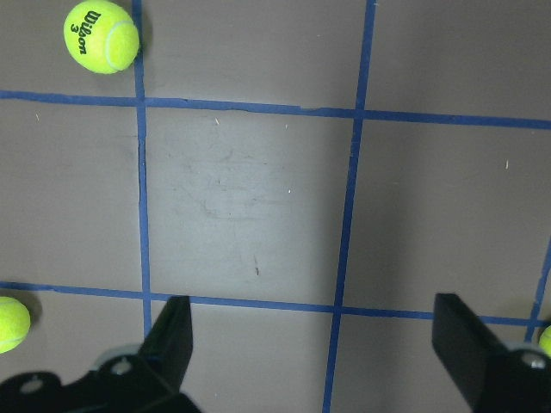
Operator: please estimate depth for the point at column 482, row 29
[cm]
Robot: It's 40.7 cm away.
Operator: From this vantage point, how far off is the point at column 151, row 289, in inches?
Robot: Approximately 19.8 in.
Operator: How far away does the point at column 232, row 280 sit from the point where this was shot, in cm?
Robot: 49.4 cm or so.
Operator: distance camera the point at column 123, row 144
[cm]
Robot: Looks like 45.3 cm.
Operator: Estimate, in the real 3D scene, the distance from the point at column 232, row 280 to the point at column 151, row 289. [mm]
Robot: That's roughly 104 mm.
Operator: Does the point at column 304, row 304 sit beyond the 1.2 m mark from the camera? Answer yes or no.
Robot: no
